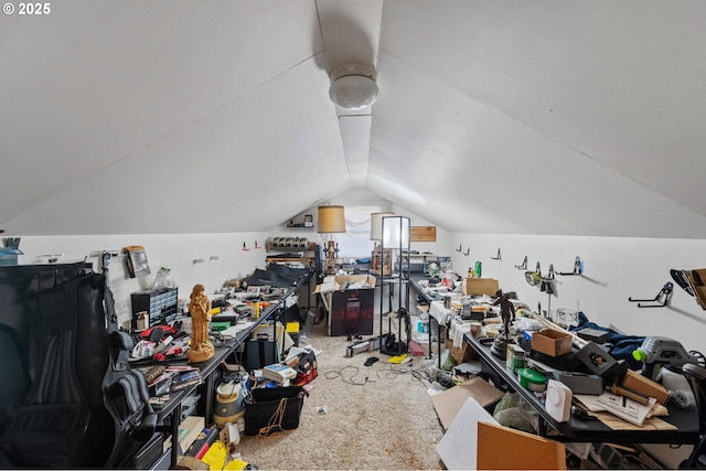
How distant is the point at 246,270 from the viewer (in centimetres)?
428

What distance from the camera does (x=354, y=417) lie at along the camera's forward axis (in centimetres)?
233

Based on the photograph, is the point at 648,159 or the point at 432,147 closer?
the point at 648,159

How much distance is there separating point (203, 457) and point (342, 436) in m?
0.94

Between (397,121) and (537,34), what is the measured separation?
109 cm

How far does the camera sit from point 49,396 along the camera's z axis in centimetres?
98

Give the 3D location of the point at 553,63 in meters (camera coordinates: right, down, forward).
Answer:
(0.61, -0.53, 0.86)

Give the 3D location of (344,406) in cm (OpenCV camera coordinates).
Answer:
(-7, 152, 247)

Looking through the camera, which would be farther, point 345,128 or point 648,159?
point 345,128

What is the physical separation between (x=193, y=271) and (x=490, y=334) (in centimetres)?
285

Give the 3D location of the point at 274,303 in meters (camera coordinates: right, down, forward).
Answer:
(-0.86, 0.75, 3.04)

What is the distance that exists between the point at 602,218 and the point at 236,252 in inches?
153

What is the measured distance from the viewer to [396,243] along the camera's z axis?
3709mm

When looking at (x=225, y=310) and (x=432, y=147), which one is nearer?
(x=432, y=147)

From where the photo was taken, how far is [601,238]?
197 cm

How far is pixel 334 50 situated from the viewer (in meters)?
1.22

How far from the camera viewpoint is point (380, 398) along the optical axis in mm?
2588

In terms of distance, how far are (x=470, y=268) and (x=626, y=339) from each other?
2.57 metres

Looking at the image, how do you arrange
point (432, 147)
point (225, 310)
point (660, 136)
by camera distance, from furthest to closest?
point (225, 310), point (432, 147), point (660, 136)

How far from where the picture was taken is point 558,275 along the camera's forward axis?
241 cm

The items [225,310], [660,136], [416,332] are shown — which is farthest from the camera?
[416,332]

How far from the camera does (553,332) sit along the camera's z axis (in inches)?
65.6

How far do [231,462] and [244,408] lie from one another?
389 millimetres
